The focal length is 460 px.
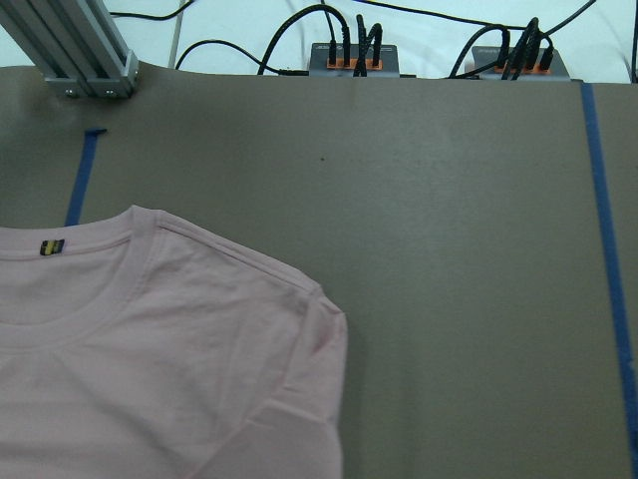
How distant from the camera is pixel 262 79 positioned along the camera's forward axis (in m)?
0.39

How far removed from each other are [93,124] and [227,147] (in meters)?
0.11

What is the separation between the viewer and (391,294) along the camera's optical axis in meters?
0.33

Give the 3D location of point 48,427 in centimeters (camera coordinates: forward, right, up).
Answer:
(30.1, -17.8, -12.4)

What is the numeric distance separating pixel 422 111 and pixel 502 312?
6.75 inches

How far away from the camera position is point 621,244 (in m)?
0.34

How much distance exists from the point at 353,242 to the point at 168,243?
13.6 cm

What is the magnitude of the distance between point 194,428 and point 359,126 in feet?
0.83

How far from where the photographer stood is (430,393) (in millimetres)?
308

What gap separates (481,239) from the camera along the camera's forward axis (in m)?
0.34

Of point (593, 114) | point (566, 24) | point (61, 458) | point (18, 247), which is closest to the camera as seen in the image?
point (61, 458)

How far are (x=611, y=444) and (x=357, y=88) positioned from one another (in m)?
0.32

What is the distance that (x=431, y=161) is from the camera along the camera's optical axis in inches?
14.32

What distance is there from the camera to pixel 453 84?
1.269 feet

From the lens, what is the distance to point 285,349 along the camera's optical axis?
31.7 cm

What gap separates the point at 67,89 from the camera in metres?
0.37

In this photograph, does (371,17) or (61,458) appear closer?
(61,458)

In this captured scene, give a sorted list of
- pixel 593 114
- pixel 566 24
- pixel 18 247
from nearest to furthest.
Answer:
pixel 18 247 < pixel 593 114 < pixel 566 24

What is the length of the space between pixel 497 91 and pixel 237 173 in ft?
0.74

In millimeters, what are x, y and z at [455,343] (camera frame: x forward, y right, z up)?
(318, 93, -73)

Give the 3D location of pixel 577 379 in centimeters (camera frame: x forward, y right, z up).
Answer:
(31.0, 17.3, -9.5)

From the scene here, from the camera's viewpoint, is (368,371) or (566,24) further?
(566,24)
